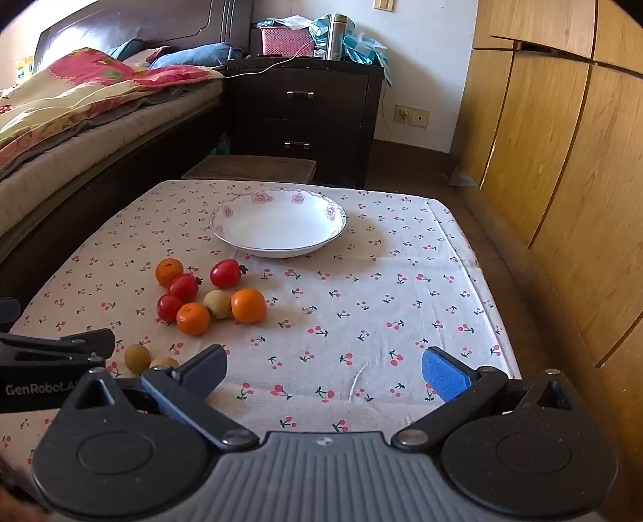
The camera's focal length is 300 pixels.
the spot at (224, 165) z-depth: 62 cm
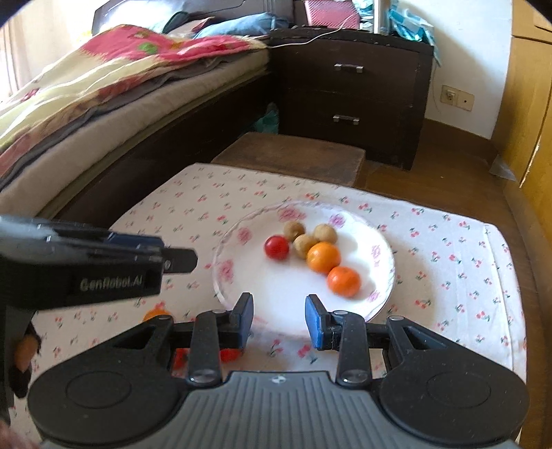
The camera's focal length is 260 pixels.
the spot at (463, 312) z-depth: 22 cm
